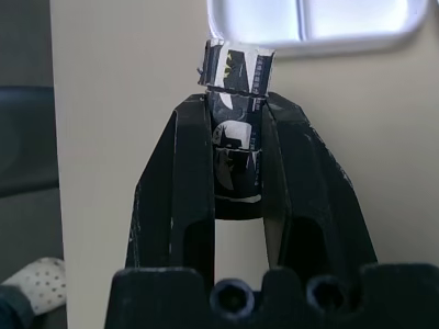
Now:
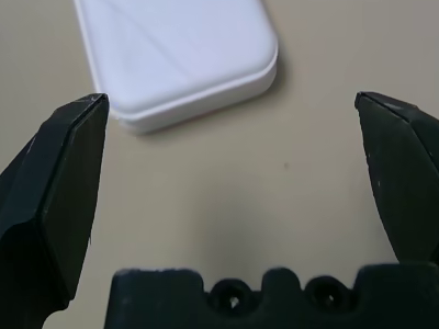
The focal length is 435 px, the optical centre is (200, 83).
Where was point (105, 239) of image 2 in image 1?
hidden
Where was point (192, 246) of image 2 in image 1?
hidden
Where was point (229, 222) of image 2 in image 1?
hidden
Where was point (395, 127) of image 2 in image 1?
on the gripper
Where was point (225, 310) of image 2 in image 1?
on the gripper
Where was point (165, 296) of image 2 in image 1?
on the gripper
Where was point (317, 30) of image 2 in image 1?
out of view
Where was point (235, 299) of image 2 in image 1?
on the gripper
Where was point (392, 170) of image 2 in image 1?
on the gripper
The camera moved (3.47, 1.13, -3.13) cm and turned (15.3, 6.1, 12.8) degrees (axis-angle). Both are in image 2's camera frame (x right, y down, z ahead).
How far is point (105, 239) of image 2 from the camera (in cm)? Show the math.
Same point in image 1: hidden, so can't triangulate
Estimated depth ≈ 19.8 cm
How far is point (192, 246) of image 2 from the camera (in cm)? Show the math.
Same point in image 1: hidden, so can't triangulate
Estimated depth ≈ 19.3 cm
